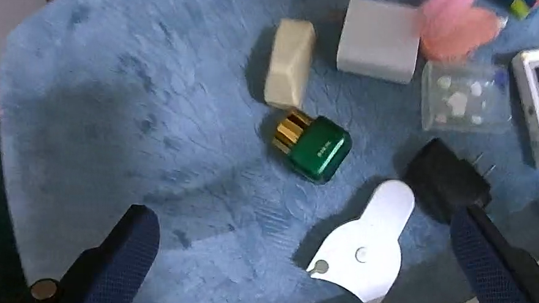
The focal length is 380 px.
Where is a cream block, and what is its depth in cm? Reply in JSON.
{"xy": [289, 70], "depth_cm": 24.1}
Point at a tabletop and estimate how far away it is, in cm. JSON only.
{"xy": [153, 75], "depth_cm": 29.1}
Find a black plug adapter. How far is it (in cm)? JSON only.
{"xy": [447, 179], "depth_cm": 22.9}
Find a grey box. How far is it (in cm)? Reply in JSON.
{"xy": [378, 40], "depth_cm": 25.4}
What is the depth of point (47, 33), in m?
0.318
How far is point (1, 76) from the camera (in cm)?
30.9
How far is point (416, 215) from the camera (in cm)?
24.4
